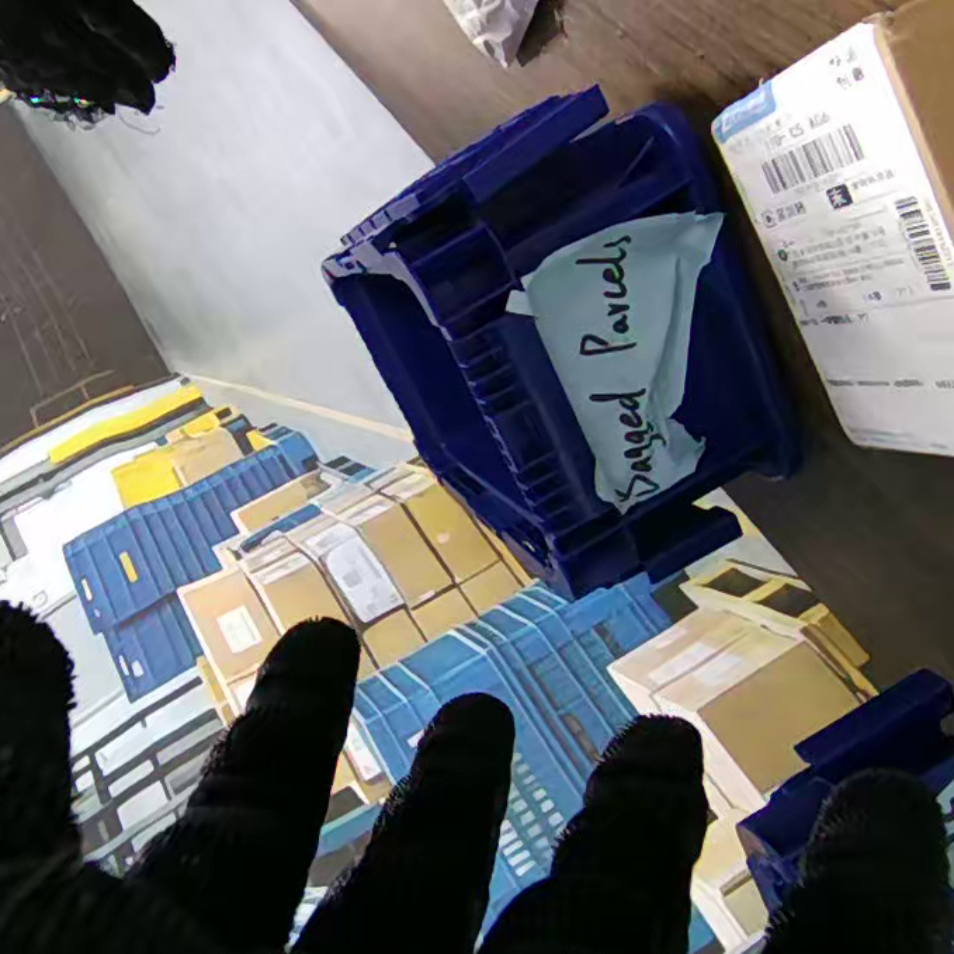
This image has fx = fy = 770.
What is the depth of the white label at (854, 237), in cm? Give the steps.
Physical size ≈ 12.5 cm
Endpoints: (789, 69), (938, 452)
Size in pixels = √((938 - 789)² + (452 - 69)²) = 411 px
Depth = focal length · physical size / size in pixels = 770 · 12.5 / 411 = 23.4 cm
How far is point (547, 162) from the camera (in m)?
0.328
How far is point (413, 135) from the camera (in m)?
0.681
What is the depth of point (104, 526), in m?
0.637
